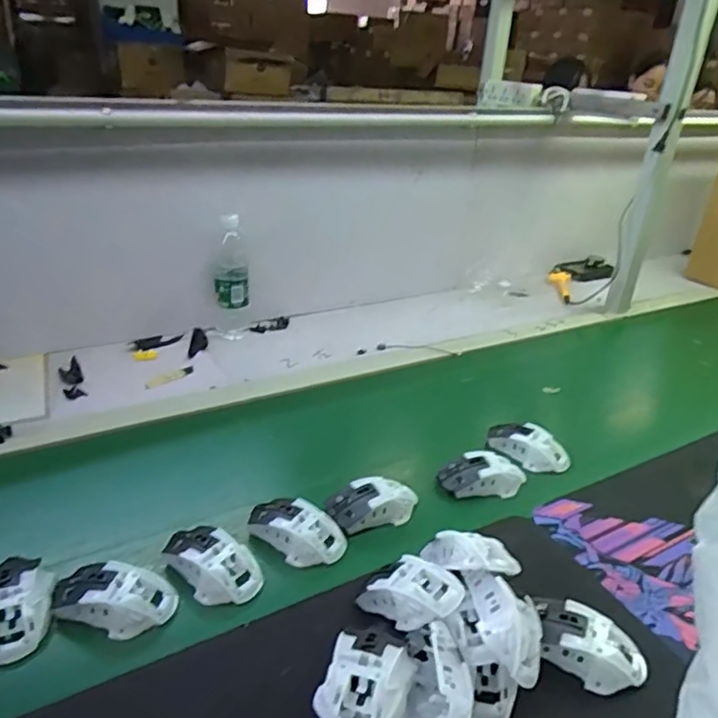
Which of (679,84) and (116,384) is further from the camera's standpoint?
(679,84)

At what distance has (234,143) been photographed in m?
1.056

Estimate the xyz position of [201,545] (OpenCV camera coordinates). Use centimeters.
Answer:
(-16.3, 19.2, 61.0)

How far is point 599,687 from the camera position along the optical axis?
0.519 metres

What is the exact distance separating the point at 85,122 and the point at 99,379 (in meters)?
0.382

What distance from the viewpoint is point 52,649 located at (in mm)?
536

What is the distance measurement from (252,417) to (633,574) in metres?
0.524

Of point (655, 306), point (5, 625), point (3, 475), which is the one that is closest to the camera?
point (5, 625)

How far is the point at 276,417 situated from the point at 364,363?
22.9cm

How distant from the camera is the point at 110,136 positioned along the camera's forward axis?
93.1 centimetres

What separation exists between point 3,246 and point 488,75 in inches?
46.45

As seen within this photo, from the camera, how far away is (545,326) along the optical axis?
1.234m

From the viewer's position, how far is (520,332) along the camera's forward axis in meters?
1.178

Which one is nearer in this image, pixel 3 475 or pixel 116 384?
pixel 3 475

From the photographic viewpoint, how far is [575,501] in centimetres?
72.2

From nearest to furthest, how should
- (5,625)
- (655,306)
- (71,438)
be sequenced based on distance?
(5,625) → (71,438) → (655,306)

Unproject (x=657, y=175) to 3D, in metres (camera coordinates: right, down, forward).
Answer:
(0.599, -0.368, 1.186)

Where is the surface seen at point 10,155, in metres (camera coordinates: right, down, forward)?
(-0.487, -0.284, 0.826)

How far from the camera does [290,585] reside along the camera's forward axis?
0.623m

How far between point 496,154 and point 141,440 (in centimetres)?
96.9

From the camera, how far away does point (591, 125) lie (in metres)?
1.362

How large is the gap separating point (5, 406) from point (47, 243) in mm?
347

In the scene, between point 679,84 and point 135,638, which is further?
point 679,84
